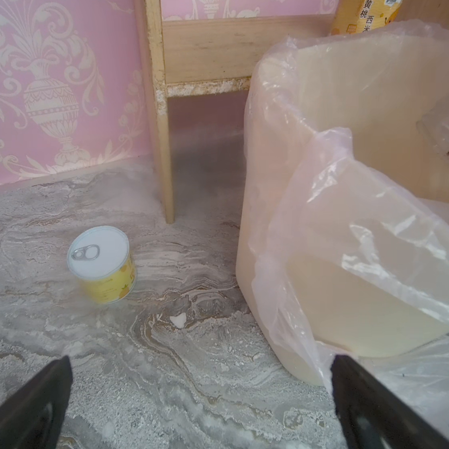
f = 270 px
Going by the image alone, is the thin plastic liner on the right or the left of the yellow tin at (102, 265)?
A) left
B) right
Answer:
B
Is the thin plastic liner closer to the camera than the yellow tin at (102, 265)? Pick closer if so, farther if not.
A) closer
B) farther
Answer:
A
With this view, which vertical direction should the gripper go to avoid bumping into the thin plastic liner?
A) up
B) down
Answer:
B
